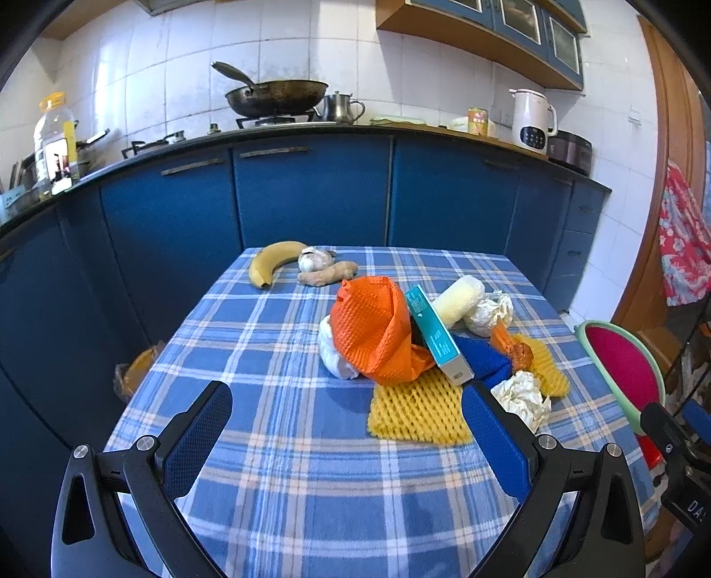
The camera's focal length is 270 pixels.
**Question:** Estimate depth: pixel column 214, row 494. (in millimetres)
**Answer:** 148 mm

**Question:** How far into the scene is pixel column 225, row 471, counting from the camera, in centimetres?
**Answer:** 16.6 cm

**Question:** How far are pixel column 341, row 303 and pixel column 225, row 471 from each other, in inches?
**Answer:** 6.3 in

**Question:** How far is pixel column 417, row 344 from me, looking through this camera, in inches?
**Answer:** 9.6 in

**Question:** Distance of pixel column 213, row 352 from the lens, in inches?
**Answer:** 10.9 in

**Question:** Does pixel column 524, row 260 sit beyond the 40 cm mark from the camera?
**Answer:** yes

